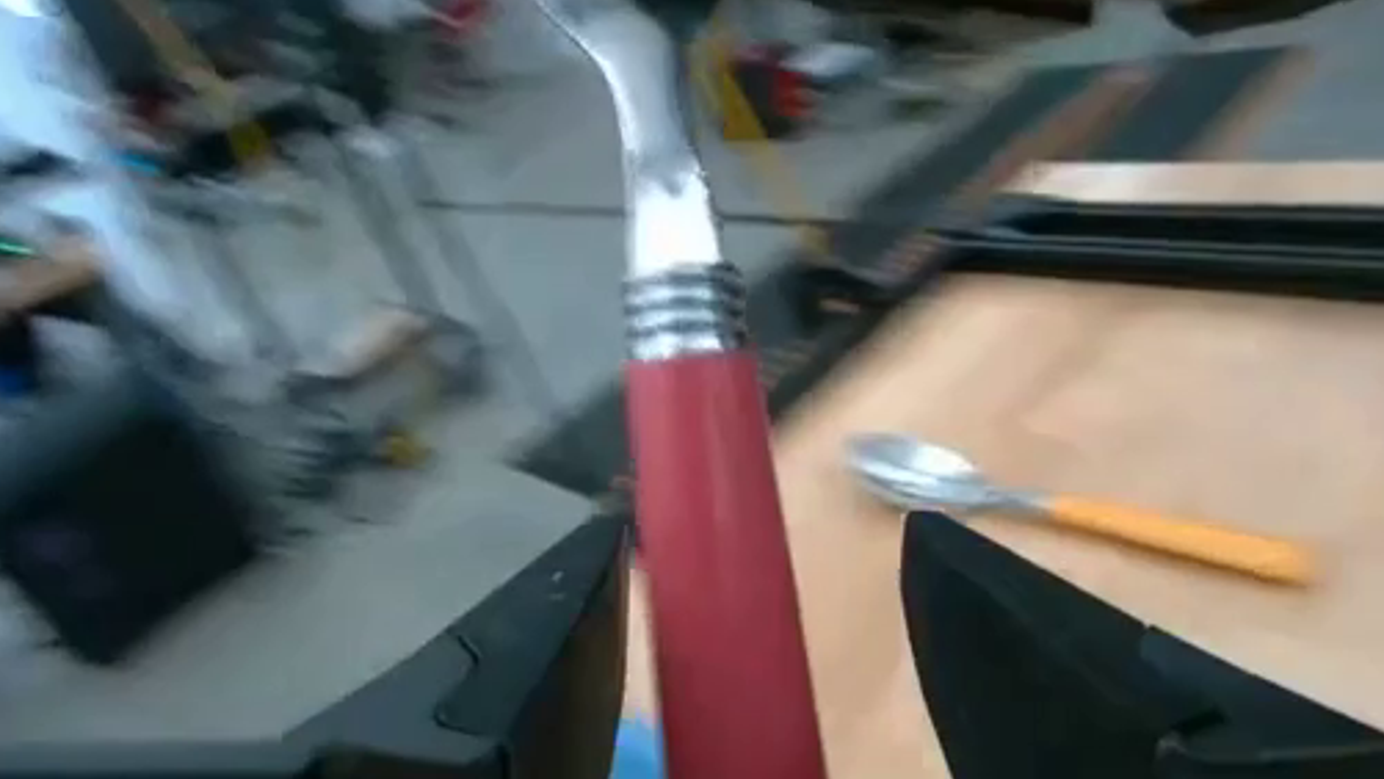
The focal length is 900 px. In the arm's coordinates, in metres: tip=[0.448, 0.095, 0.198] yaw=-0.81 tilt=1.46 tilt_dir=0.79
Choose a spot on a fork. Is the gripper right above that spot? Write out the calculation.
Fork: at (694, 459)
Going straight down, the gripper lands at: (769, 568)
Offset right in the image ≈ -0.003 m
Offset up in the image ≈ -0.010 m, ignoring height (the point only appears above the landing spot because of the viewpoint)
Image right, in the arm's axes = (cos(yaw), sin(yaw)) = (cos(-0.81), sin(-0.81)) = (0.689, -0.724)
Image up, in the arm's axes = (-sin(yaw), cos(yaw)) = (0.724, 0.689)
Move = offset right · image right + offset up · image up = -0.003 · (0.689, -0.724) + (-0.010) · (0.724, 0.689) = (-0.009, -0.005) m
New position = tip + move = (0.448, 0.095) + (-0.009, -0.005) = (0.439, 0.090) m
Length of the move = √((-0.009)² + (-0.005)²) = 0.010 m
Lined up (within 0.02 m)? 0.010 < 0.02, so yes
